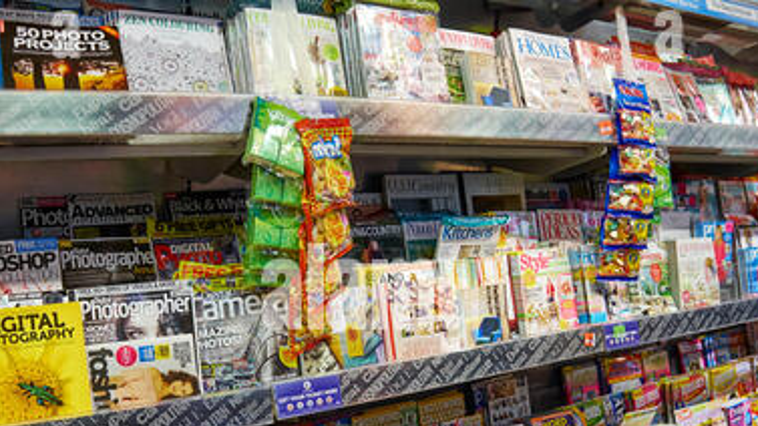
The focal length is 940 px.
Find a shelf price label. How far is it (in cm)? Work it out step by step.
Position in the image: (306, 396)
Endpoints: (276, 402), (340, 390)
Size in the image = sqrt((340 - 276)**2 + (402 - 390)**2) = 65 px
Physical size ~ 11.4 cm
Distance = focal length * physical size / size in the image = 940 * 11.4 / 65 = 164.9 cm
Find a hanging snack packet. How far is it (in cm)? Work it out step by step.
Position in the image: (326, 163)
Endpoints: (324, 119), (328, 209)
Size in the image = sqrt((328 - 324)**2 + (209 - 119)**2) = 90 px
Physical size ~ 16.0 cm
Distance = focal length * physical size / size in the image = 940 * 16.0 / 90 = 167.1 cm
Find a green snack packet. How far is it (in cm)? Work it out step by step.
Position in the image: (274, 139)
Endpoints: (262, 99), (284, 175)
Size in the image = sqrt((284 - 262)**2 + (175 - 99)**2) = 79 px
Physical size ~ 13.5 cm
Distance = focal length * physical size / size in the image = 940 * 13.5 / 79 = 160.6 cm
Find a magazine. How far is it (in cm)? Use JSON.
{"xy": [53, 55], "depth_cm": 151.5}
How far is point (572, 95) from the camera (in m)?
2.118
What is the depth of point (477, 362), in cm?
183.1
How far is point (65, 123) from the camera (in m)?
1.441
